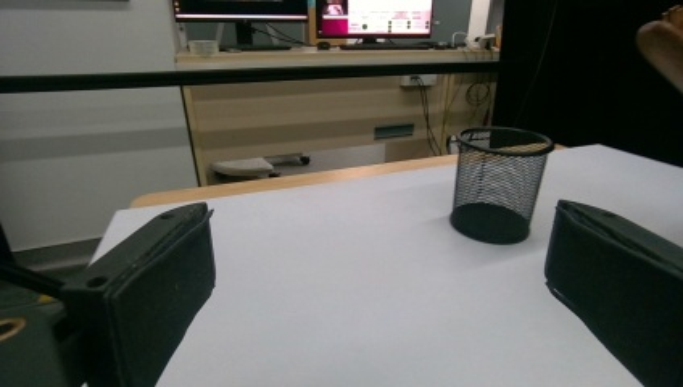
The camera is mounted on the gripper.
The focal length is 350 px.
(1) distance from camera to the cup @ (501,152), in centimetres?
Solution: 31 centimetres from the camera.
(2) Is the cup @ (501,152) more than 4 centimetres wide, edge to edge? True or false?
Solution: true
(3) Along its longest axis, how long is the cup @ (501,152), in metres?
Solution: Looks like 0.13 metres.
